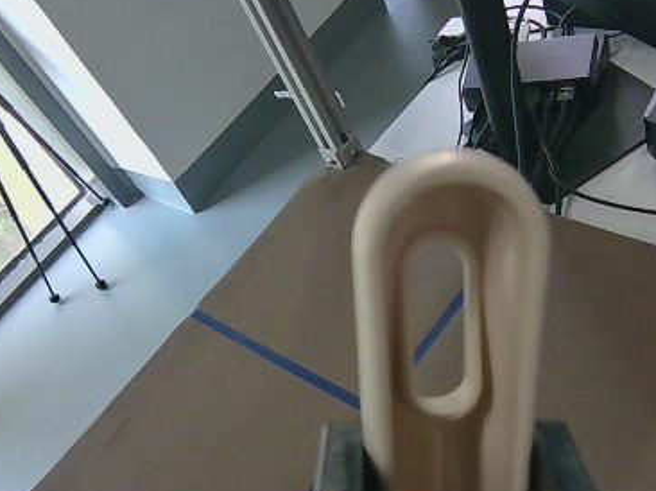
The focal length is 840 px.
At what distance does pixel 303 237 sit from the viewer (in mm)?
824

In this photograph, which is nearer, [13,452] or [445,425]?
[445,425]

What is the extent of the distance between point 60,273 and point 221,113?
609 mm

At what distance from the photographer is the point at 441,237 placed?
137 mm

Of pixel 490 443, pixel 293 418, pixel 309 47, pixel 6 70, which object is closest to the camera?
pixel 490 443

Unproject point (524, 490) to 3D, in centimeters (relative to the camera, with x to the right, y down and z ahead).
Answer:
(3.3, 4.2, 14.0)

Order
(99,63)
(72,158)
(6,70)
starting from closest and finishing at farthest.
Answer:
(99,63), (6,70), (72,158)

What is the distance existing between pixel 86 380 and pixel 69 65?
72.3 centimetres

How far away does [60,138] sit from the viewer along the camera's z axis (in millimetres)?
2202

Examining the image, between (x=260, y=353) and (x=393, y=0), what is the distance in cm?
198.3

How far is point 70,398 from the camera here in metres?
1.970

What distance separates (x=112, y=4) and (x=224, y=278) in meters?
1.255

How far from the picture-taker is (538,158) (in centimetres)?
82.7

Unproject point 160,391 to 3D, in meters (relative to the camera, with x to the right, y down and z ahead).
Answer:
(-0.151, 0.133, 0.772)

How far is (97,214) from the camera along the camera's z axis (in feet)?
7.842

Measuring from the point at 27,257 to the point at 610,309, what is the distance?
1973 millimetres

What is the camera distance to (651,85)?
864mm

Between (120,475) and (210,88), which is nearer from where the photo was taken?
(120,475)

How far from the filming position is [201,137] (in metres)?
2.177

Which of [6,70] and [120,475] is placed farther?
[6,70]

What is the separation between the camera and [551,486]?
12.9cm

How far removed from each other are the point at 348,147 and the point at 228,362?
24.9 centimetres

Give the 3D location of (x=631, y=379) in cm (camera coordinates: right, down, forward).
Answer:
(22.2, 9.8, 59.8)
